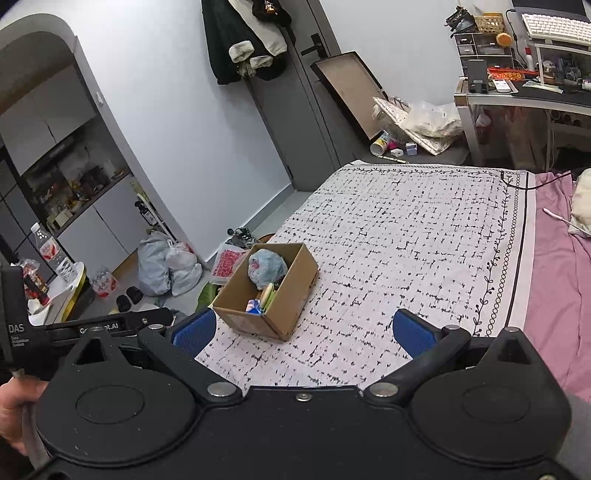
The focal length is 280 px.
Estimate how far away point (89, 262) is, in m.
2.040
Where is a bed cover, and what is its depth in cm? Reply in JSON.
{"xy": [438, 242], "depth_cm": 55.6}
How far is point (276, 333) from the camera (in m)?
0.514
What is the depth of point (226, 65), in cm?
134.3
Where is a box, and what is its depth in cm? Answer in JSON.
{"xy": [277, 322], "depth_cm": 50.8}
